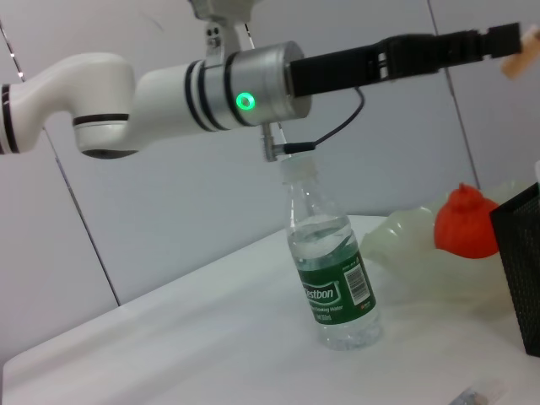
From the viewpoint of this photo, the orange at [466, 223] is 52.6 cm away.
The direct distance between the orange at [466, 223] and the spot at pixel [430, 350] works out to 16.3 cm.
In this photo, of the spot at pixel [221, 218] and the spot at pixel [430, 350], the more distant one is the spot at pixel [221, 218].
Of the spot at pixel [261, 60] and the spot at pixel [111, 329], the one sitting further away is the spot at pixel [111, 329].
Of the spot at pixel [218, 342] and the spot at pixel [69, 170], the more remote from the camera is the spot at pixel [69, 170].
